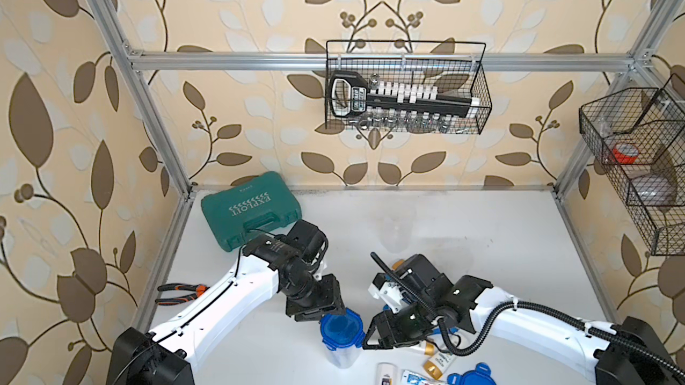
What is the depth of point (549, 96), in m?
1.033
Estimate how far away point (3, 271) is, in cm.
63.4
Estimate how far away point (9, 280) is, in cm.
64.9
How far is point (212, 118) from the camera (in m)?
1.096
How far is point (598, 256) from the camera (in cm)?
111.2
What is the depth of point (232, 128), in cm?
110.3
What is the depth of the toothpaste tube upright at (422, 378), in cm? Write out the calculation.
Endpoints: (400, 376), (444, 381)
Physical size ~ 9.7 cm
Size in pixels = sqrt((444 - 400)**2 + (381 - 376)**2) = 44 px
Focal length ~ 400 px
Distance = focal length * physical size / size in pixels = 400 * 9.7 / 44 = 88.2 cm
